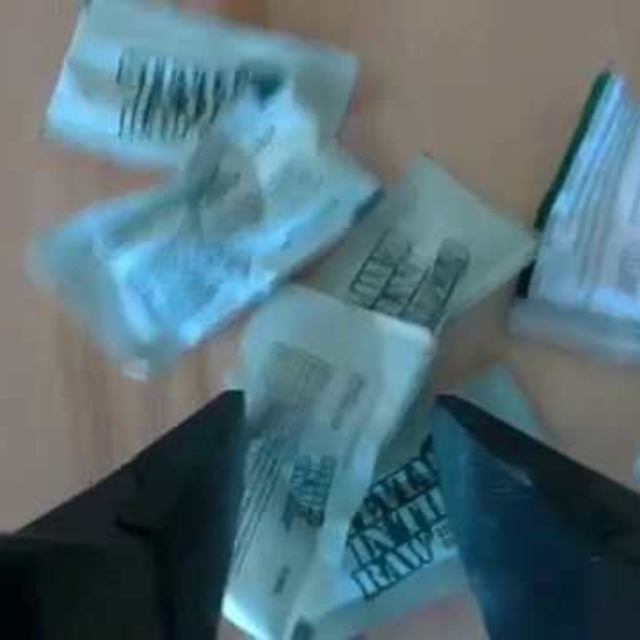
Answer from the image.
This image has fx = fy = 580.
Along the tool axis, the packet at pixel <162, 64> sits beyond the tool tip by 4 centimeters.
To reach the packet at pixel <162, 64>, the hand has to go left.
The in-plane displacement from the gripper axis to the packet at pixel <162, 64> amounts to 4 centimeters left and 7 centimeters up.
